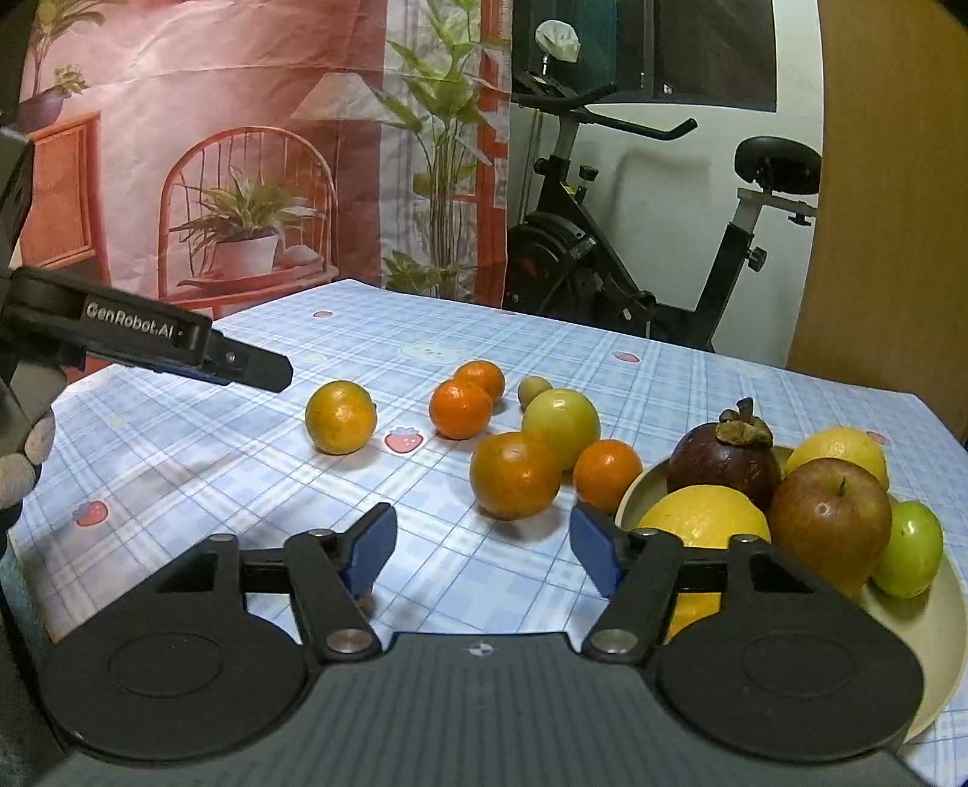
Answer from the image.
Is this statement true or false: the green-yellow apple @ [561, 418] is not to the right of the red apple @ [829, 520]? true
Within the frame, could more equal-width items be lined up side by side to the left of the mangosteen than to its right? yes
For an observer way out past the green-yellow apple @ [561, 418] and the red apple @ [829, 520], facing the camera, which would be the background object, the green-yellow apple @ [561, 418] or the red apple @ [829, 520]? the red apple
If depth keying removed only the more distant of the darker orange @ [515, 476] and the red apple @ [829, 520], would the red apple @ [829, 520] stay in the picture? yes
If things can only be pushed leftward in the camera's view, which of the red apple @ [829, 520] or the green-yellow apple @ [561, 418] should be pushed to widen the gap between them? the green-yellow apple
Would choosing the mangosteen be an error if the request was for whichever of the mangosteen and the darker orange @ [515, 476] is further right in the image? no
